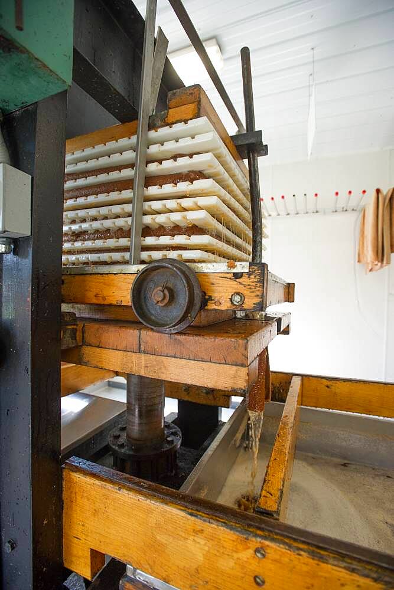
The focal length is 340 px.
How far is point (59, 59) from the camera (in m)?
0.765
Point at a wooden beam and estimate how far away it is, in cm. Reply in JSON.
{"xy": [210, 285], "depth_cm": 101.5}
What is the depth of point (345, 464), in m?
1.859
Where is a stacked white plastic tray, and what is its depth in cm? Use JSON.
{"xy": [160, 202], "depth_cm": 109.8}
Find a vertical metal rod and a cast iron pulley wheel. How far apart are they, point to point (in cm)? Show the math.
Vertical metal rod: at (251, 160), depth: about 138.0 cm
Cast iron pulley wheel: at (166, 295), depth: about 92.2 cm
Offset in the image plane: about 62.0 cm
Depth offset = 138.0 - 92.2 = 45.8 cm
Distance = sqrt(offset in the image plane^2 + depth offset^2) = sqrt(62.0^2 + 45.8^2) = 77.1 cm
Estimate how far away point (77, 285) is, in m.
1.194
